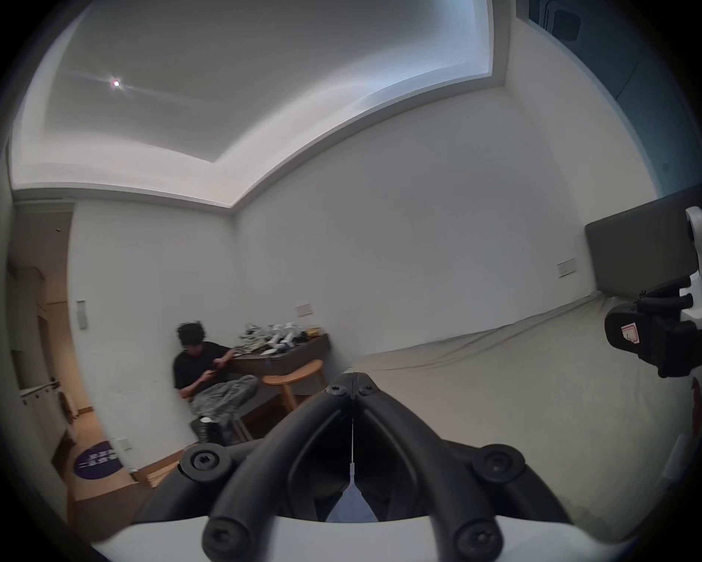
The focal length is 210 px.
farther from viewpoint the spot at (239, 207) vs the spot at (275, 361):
spot at (239, 207)
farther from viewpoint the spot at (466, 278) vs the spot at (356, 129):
spot at (356, 129)
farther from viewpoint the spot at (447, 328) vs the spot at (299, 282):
spot at (299, 282)
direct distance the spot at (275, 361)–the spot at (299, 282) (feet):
2.6
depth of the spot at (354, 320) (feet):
5.5
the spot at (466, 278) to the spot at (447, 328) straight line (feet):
1.2
